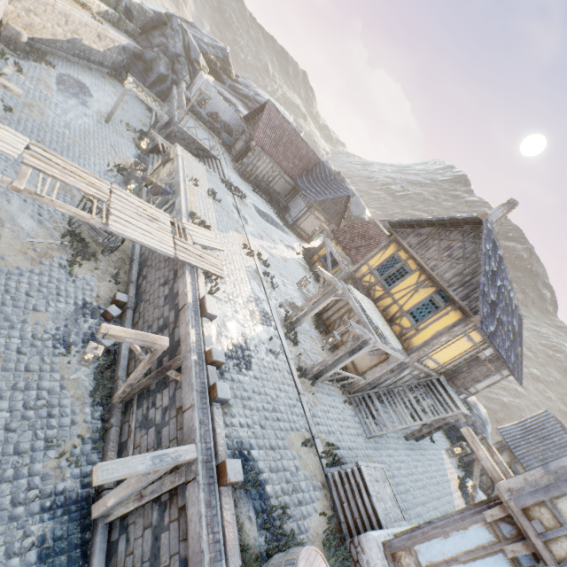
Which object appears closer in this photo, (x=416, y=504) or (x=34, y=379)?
(x=34, y=379)

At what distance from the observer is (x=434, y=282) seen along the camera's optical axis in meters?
12.5

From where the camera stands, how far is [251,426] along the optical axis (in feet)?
23.9

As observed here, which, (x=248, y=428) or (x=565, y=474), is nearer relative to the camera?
(x=565, y=474)

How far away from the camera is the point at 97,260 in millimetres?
11477

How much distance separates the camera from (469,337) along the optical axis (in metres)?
11.9

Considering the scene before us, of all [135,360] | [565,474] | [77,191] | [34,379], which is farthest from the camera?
[77,191]

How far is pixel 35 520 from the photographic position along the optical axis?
586cm

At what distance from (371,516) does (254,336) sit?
237 inches

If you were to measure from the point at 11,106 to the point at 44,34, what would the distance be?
11.4 metres

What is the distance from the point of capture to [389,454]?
11781 millimetres

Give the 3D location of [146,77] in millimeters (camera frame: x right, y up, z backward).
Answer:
(-14137, 21275, -29281)

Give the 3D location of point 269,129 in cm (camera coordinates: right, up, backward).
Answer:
(-120, 1343, -2477)

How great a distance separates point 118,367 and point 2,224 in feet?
20.5

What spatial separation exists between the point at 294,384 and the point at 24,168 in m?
9.80

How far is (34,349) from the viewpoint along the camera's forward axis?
783 cm

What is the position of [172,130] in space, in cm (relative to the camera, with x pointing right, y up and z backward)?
(-832, 1144, -2122)

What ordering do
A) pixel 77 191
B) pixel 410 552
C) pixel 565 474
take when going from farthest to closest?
pixel 77 191 → pixel 410 552 → pixel 565 474

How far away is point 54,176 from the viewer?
752 cm

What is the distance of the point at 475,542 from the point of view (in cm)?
552

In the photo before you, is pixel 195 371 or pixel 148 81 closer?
pixel 195 371

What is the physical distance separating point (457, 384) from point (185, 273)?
49.9 feet

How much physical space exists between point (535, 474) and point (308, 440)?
5.18m
